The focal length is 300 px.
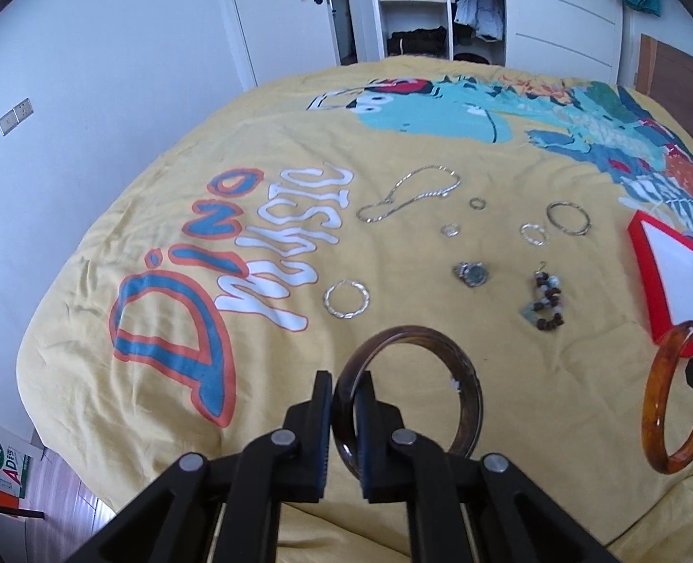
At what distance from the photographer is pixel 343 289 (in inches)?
10.99

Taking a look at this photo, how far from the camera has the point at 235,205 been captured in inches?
15.60

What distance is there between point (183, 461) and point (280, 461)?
2.6cm

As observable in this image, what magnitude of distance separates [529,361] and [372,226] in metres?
0.22

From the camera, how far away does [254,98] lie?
86.2cm

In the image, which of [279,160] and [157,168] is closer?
[279,160]

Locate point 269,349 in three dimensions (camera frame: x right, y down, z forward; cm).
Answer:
(-6.5, 5.6, 24.1)

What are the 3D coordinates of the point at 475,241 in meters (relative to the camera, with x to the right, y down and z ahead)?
(0.142, -0.046, 0.307)

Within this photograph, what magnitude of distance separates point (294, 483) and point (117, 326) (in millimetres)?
352

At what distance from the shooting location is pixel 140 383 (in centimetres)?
21.9

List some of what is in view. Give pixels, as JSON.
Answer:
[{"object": "dark brown bangle", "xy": [465, 387]}]

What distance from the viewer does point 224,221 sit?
371mm

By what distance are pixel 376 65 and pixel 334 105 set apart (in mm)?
537

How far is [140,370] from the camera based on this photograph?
23.0 centimetres

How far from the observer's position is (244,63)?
1775mm

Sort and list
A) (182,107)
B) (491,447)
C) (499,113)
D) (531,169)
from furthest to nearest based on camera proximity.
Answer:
1. (182,107)
2. (499,113)
3. (531,169)
4. (491,447)

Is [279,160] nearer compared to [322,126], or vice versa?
[279,160]

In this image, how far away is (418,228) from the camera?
1.078ft
